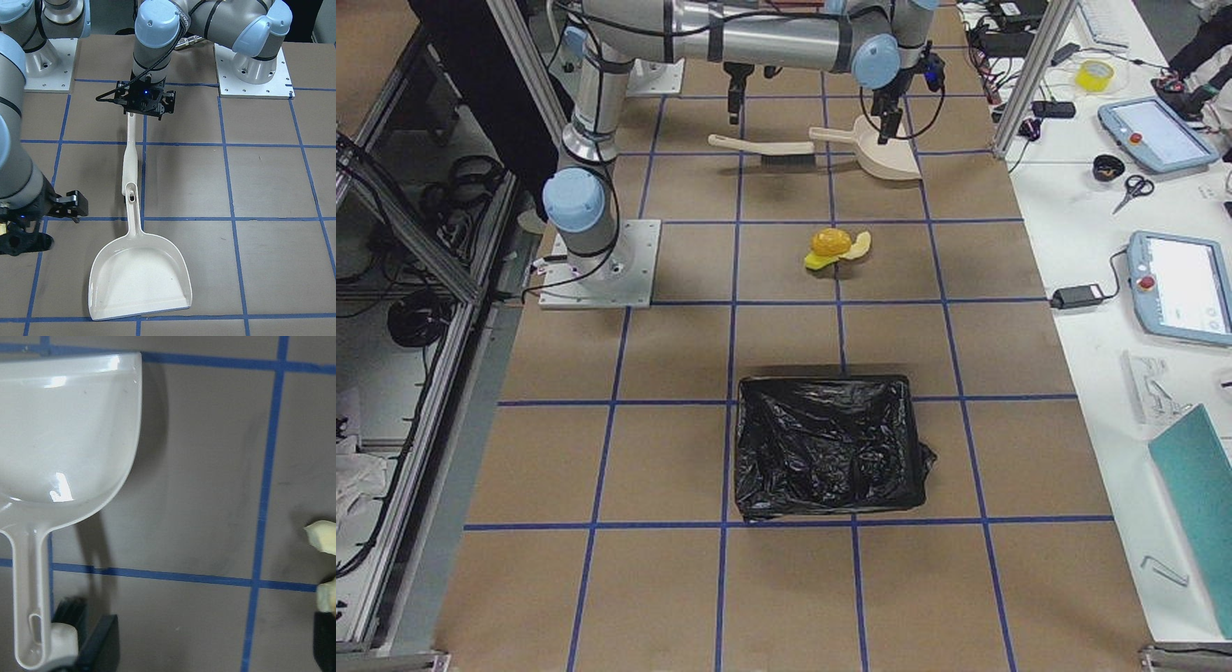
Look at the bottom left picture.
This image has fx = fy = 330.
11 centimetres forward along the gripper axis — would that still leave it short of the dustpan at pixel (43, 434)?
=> yes
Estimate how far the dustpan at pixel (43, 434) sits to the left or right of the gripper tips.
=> left by 171 millimetres
